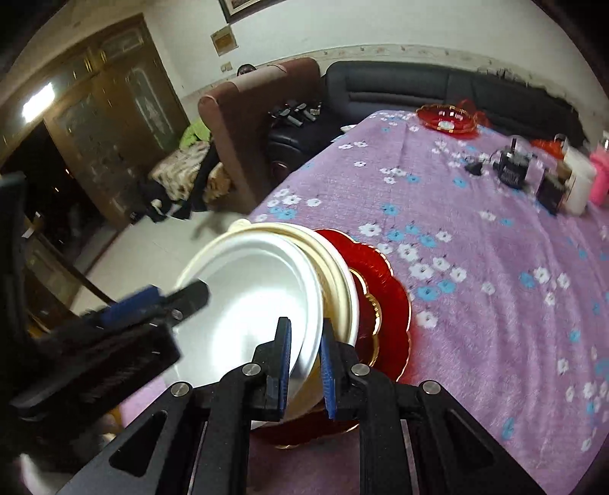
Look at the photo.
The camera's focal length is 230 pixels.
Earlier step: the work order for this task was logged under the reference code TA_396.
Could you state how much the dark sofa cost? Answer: The photo cannot tell its price.
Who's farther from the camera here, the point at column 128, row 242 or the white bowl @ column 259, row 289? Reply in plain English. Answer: The point at column 128, row 242 is more distant.
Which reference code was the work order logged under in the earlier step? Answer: TA_396
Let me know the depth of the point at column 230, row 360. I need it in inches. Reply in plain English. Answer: The point at column 230, row 360 sits about 6.3 inches away.
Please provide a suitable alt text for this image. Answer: A black gripper holds nested bowls and red plates above a purple floral tablecloth.
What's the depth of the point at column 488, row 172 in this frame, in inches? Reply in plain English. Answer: Depth: 11.8 inches.
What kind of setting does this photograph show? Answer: The photograph shows an indoor living area with a cloth-covered table and a dark sofa.
